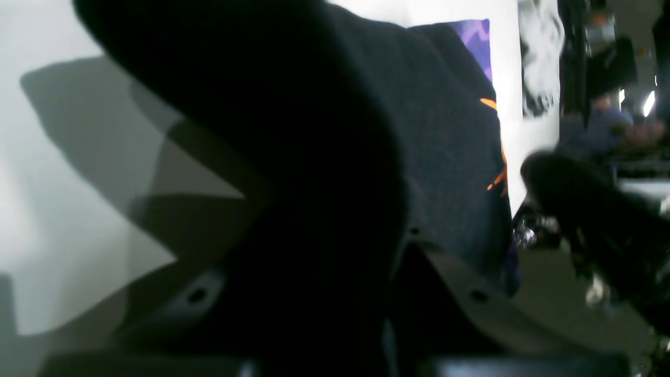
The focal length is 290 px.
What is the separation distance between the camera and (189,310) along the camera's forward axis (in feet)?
0.18

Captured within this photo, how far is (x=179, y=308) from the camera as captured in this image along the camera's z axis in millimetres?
55
